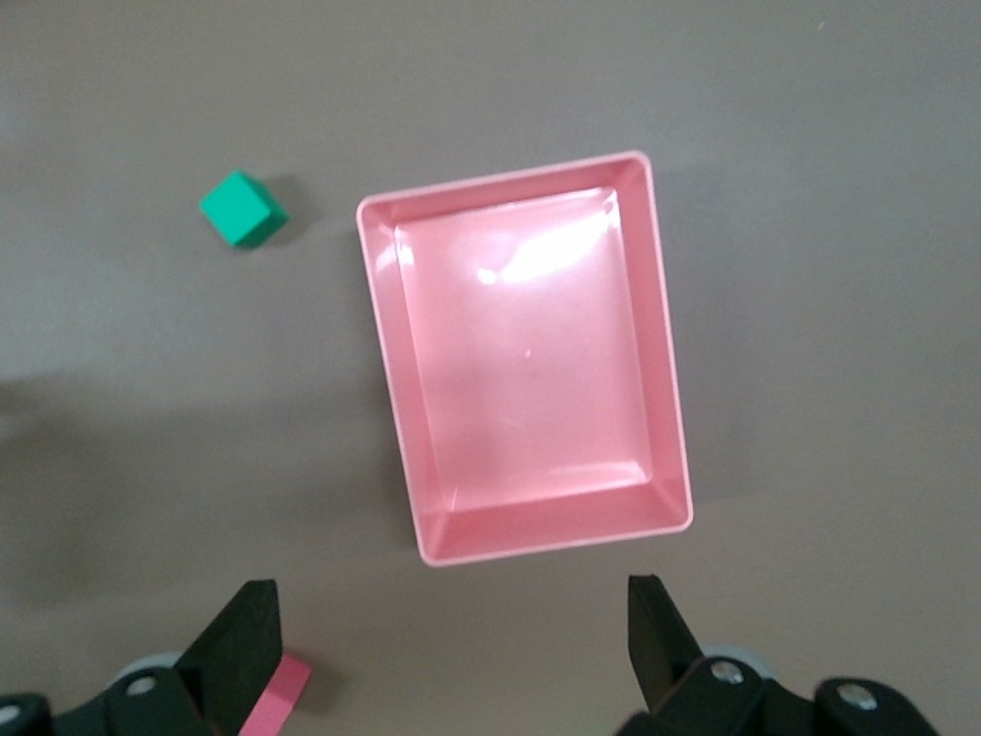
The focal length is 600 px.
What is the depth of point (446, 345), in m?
0.60
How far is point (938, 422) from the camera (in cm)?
59.2
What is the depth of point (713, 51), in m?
0.55
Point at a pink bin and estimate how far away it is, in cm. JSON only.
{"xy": [666, 384], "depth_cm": 51.7}
